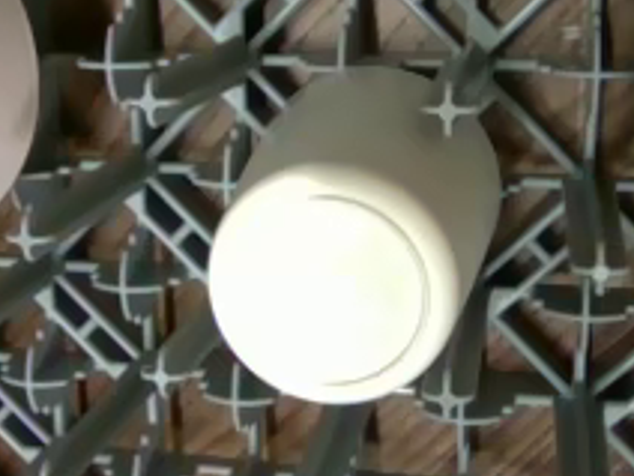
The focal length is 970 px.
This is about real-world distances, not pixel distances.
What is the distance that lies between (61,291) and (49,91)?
0.240ft

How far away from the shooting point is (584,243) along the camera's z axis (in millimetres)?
240

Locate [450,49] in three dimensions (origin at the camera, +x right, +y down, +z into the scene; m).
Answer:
(0.041, -0.059, 0.296)

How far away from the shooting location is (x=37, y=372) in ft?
1.165

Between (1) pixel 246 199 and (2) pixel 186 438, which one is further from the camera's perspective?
(2) pixel 186 438

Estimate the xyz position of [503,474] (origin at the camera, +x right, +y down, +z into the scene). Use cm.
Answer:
(6.5, 8.2, 34.6)

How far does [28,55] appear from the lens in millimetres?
288

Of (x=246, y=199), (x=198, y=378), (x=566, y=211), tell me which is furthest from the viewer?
(x=198, y=378)

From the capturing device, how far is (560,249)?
309 millimetres

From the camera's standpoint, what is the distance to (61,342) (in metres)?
0.361

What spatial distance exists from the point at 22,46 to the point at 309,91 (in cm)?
8.7

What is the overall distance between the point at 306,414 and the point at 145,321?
6.6 cm

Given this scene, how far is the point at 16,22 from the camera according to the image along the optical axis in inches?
11.14

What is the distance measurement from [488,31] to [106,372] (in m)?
0.185

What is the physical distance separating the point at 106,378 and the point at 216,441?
1.84 inches

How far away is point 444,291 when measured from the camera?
214 mm

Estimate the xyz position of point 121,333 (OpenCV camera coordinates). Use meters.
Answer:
(-0.069, 0.033, 0.354)

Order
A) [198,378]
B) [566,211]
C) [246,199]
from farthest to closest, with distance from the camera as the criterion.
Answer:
1. [198,378]
2. [566,211]
3. [246,199]

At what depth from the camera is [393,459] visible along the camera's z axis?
353 millimetres

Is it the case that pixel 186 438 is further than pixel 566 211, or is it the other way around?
pixel 186 438

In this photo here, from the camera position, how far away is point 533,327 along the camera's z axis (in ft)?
1.062

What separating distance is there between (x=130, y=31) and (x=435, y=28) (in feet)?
0.322
